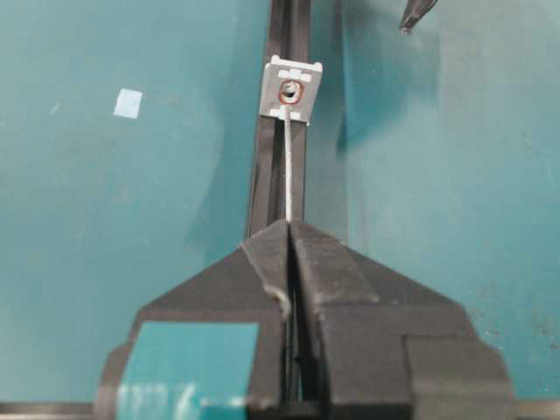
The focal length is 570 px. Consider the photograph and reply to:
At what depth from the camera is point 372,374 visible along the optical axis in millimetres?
70

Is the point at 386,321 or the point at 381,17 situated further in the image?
the point at 381,17

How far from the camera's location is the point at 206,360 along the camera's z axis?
0.071m

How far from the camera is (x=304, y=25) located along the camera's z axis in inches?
10.48

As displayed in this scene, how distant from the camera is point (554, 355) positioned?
230 mm

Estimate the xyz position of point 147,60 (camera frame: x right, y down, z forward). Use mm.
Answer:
(-64, -79, 284)

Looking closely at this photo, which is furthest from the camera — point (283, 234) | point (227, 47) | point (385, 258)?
point (227, 47)

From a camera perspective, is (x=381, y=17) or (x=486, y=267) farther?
(x=381, y=17)

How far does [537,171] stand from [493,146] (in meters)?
0.025

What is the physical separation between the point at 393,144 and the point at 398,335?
8.53 inches

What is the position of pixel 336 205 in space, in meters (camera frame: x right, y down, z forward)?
(0.027, -0.006, 0.254)

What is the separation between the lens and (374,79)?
0.310m

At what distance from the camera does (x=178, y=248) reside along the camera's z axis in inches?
8.87

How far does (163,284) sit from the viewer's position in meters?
0.215

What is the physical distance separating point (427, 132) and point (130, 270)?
166 millimetres

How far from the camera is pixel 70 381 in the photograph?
189mm

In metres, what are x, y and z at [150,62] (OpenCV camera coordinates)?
(-0.063, -0.078, 0.284)

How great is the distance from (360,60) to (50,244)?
0.634ft

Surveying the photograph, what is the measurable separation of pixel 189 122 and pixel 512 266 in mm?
160

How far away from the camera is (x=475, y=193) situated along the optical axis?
0.897 feet

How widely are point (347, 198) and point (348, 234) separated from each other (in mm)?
20

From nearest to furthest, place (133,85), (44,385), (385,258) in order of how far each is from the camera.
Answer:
(44,385) < (385,258) < (133,85)

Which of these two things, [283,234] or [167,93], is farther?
[167,93]
